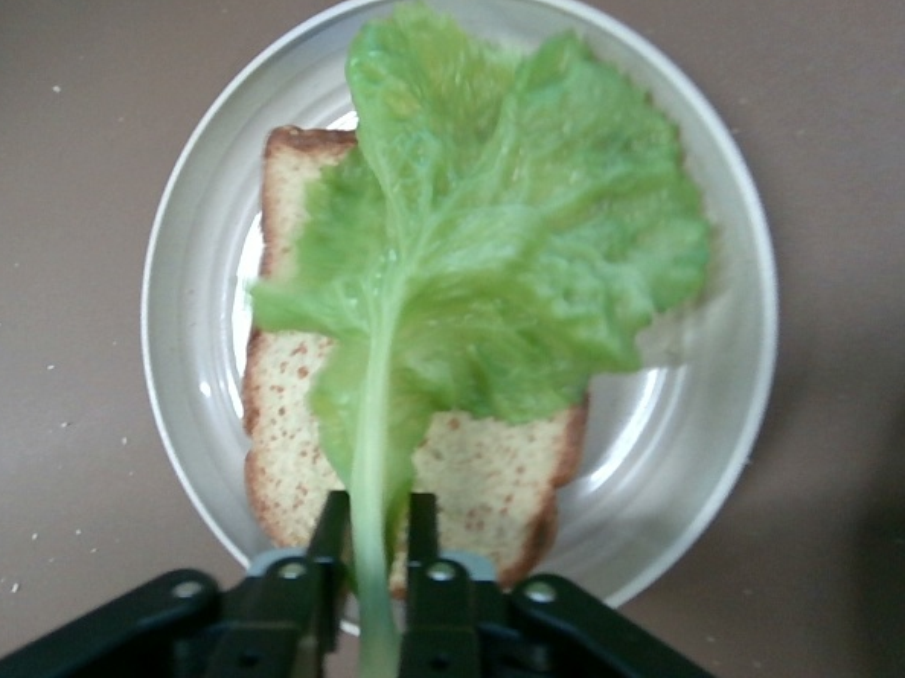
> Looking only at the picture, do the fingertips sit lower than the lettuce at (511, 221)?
Yes.
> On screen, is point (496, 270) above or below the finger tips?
Above.
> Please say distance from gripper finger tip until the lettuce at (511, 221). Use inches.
Roughly 3.6 inches.
